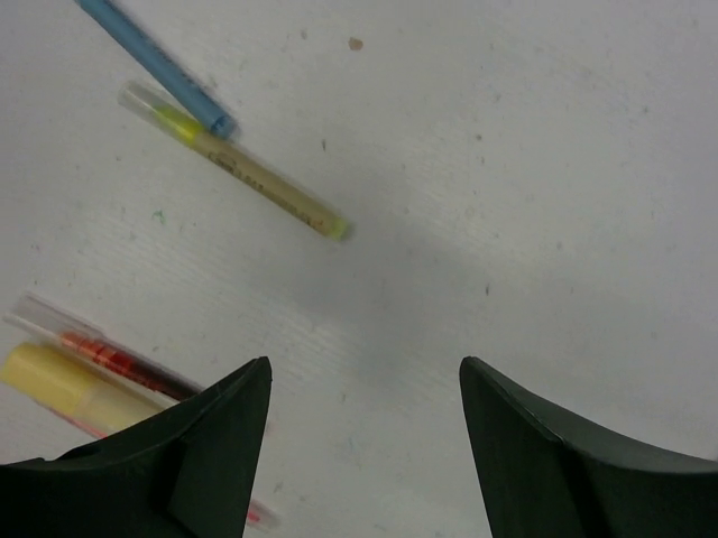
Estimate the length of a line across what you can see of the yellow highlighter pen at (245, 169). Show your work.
Actual size ≈ 12.4 cm
Edges: (124, 88), (343, 234)
Apparent size = √((343 − 124)² + (234 − 88)²) = 263 px
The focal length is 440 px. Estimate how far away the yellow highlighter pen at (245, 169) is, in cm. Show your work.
Distance from the camera = focal length × actual size ÷ apparent size = 440 × 12.4 ÷ 263 = 20.7 cm
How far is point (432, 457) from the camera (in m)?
0.241
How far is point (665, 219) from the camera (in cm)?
21.3
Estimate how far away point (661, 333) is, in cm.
22.5
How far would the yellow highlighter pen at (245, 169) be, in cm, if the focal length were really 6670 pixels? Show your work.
Distance from the camera = focal length × actual size ÷ apparent size = 6670 × 12.4 ÷ 263 = 314.5 cm
